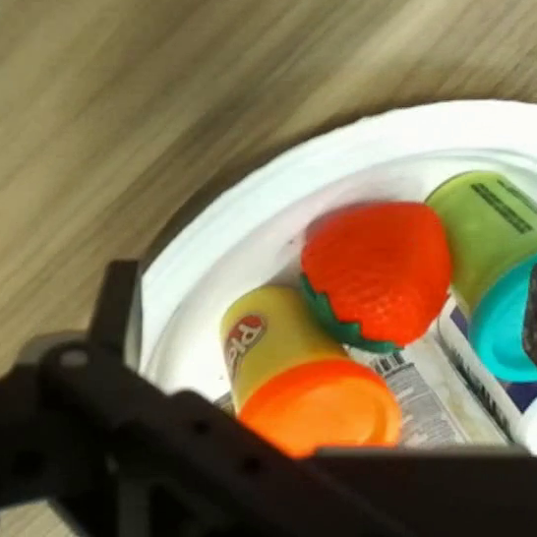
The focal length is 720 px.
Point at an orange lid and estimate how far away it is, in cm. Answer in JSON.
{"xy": [326, 408], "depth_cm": 21.3}
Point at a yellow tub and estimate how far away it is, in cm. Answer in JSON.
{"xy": [271, 341], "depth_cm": 22.6}
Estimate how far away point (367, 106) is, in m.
0.227
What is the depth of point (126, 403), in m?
0.099
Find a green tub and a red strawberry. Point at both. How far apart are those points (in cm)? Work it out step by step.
Green tub: pixel (483, 227), depth ≈ 22.2 cm
Red strawberry: pixel (380, 263), depth ≈ 22.2 cm
Gap in the image plane ≈ 3.4 cm
Depth gap = 22.2 − 22.2 = 0.0 cm
Distance = √(gap in the image plane² + depth gap²) = √(3.4² + 0.0²) = 3.4 cm
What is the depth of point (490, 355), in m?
0.218
